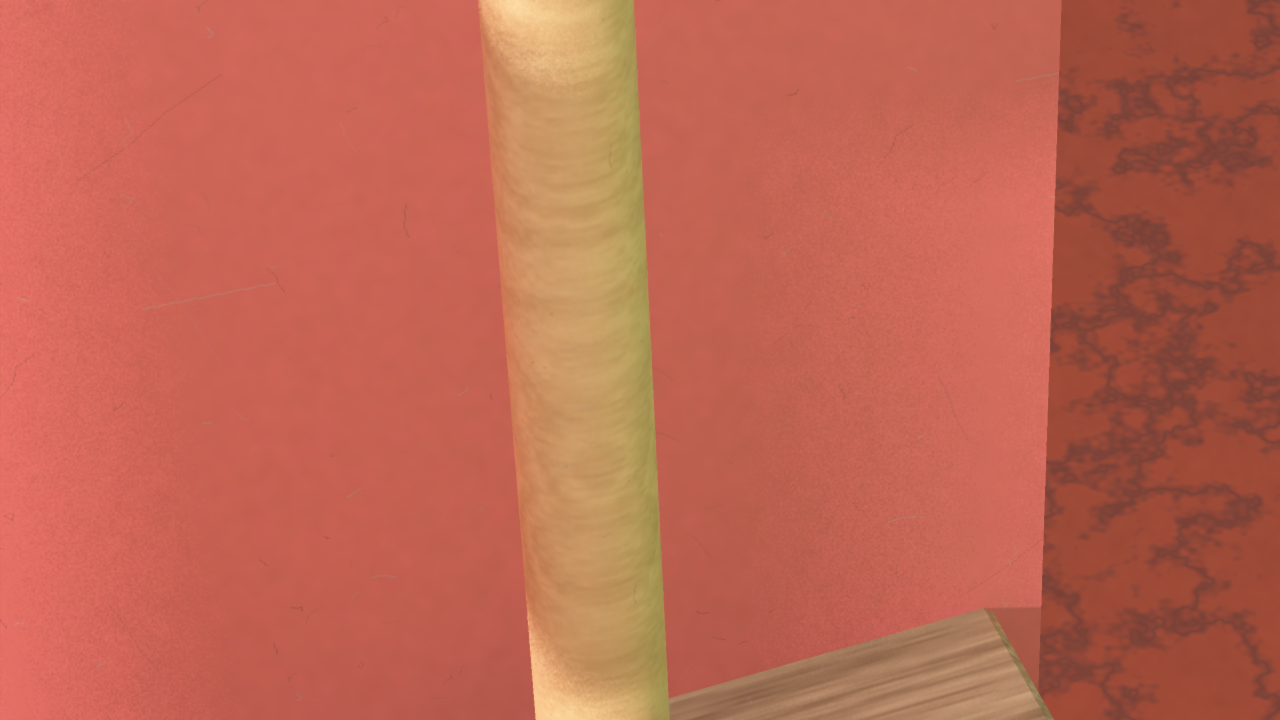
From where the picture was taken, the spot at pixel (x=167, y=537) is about 78 centimeters away.
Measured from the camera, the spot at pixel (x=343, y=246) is 75 centimeters away.
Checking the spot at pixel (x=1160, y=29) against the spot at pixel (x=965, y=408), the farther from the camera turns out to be the spot at pixel (x=1160, y=29).
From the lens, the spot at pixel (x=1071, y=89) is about 228 centimeters away.
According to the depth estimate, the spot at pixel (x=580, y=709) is 67 centimeters from the camera.
